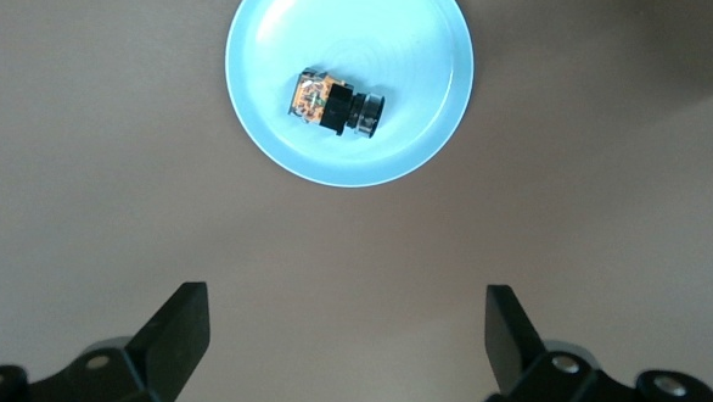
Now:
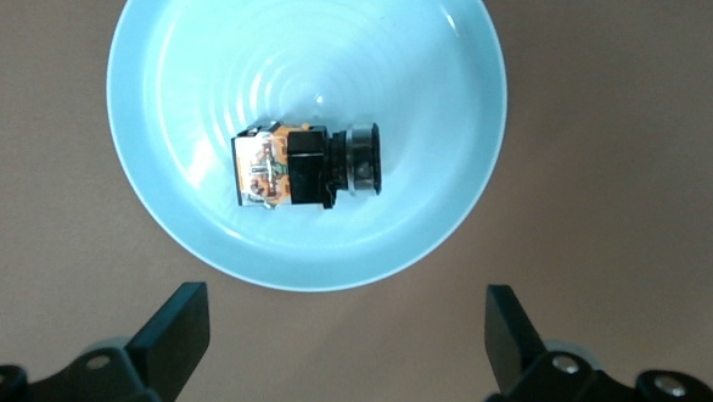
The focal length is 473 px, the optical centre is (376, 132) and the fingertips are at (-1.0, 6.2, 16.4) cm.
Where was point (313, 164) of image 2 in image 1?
[340, 107]
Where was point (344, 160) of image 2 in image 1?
[359, 111]
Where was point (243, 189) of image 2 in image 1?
[294, 105]
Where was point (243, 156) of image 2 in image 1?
[301, 87]
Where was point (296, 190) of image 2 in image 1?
[325, 118]
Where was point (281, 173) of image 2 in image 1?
[320, 105]
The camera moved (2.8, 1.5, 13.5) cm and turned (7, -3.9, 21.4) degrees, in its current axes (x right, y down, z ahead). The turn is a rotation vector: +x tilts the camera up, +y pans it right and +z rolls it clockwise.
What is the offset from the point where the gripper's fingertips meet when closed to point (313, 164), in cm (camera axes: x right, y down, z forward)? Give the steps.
Match in image 1: (340, 107)
Lens distortion: small
Corrected for the turn = (340, 107) rotated by (-7, 3.9, -21.4) degrees = (376, 172)
Parallax in x = 376 - 313 = 63 px
Pixels from centre = 376 - 376 = 0 px
Depth = (focal length * move right - pixels from centre * move ahead) / parallax = (473 * 2.8 - 0 * 13.5) / 63 = (1324.4 - 0) / 63 = 1324.4 / 63 = 21.0 cm
Right of the camera = (x - centre x) * depth / focal length = (313 - 376) * 21.0 / 473 = -2.8 cm
Down from the camera = (y - centre y) * depth / focal length = (164 - 132) * 21.0 / 473 = 1.4 cm
Offset = (right, down, depth) - fingertips = (-2.8, 1.4, 21.0) - (-1.0, 6.2, 16.4) = (-1.8, -4.8, 4.6) cm
Would the fingertips close on that exact spot? no
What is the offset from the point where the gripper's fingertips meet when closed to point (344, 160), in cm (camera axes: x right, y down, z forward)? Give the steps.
Match in image 1: (359, 111)
Lens distortion: small
Corrected for the turn = (359, 111) rotated by (-7, 3.9, -21.4) degrees = (395, 169)
Parallax in x = 395 - 344 = 51 px
Pixels from centre = 395 - 376 = 19 px
Depth = (focal length * move right - pixels from centre * move ahead) / parallax = (473 * 2.8 - 19 * 13.5) / 51 = (1324.4 - 256.5) / 51 = 1067.9 / 51 = 20.9 cm
Right of the camera = (x - centre x) * depth / focal length = (344 - 376) * 20.9 / 473 = -1.4 cm
Down from the camera = (y - centre y) * depth / focal length = (160 - 132) * 20.9 / 473 = 1.2 cm
Offset = (right, down, depth) - fingertips = (-1.4, 1.2, 20.9) - (-1.0, 6.2, 16.4) = (-0.4, -5.0, 4.5) cm
Would the fingertips close on that exact spot? no
